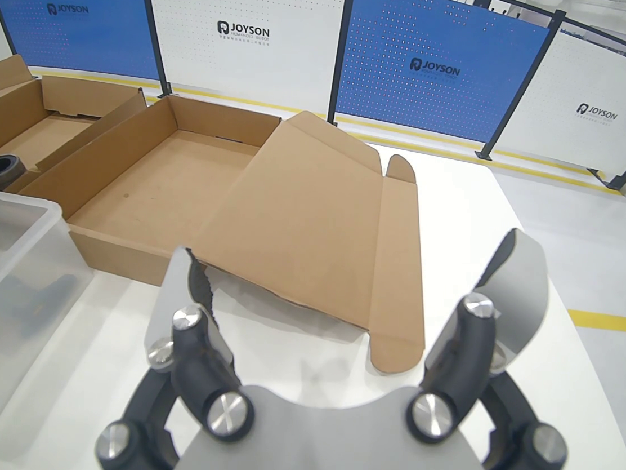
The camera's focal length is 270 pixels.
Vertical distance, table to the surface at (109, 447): 19.4 centimetres
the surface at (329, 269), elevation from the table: 2.4 centimetres
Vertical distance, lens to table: 27.9 centimetres
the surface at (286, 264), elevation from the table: 4.0 centimetres
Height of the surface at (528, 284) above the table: 21.8 centimetres
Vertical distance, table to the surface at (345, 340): 0.0 centimetres
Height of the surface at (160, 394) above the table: 18.6 centimetres
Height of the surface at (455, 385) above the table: 21.1 centimetres
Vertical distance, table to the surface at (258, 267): 4.9 centimetres
